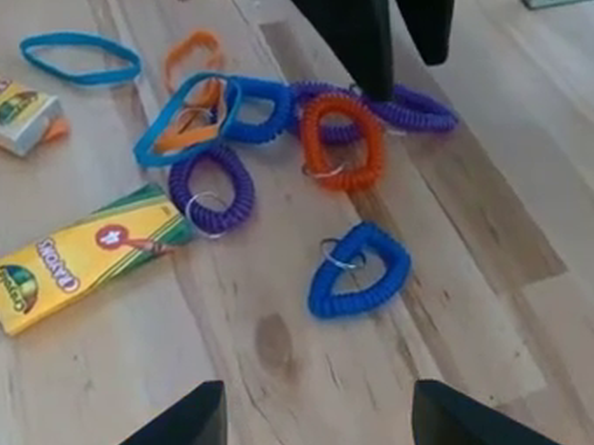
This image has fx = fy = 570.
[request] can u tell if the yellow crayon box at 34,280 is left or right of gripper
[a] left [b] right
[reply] [a]
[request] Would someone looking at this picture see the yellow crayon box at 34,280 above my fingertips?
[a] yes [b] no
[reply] [a]
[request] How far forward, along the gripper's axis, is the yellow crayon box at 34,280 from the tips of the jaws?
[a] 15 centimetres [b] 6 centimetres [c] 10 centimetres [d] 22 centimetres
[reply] [a]
